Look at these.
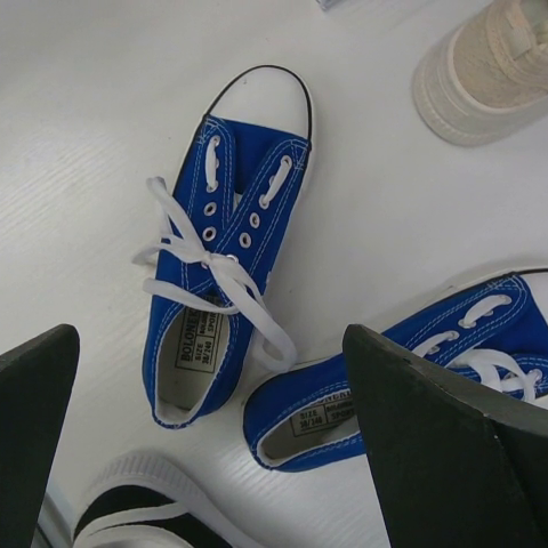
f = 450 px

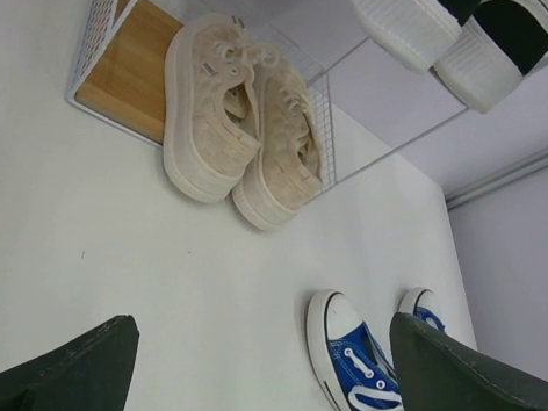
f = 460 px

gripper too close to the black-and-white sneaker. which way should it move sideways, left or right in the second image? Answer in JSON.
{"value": "left"}

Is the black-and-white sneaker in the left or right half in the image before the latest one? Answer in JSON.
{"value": "left"}

